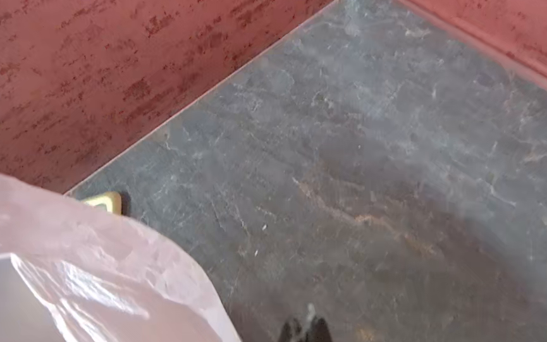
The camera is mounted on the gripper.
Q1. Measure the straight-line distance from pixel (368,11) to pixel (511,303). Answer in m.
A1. 0.447 m

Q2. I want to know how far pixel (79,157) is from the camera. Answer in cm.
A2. 67.5 cm

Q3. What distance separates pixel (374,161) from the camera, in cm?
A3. 52.9 cm

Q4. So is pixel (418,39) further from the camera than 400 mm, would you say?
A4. yes

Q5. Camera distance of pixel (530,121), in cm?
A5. 49.6 cm

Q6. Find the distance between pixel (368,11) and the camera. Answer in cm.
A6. 66.7 cm

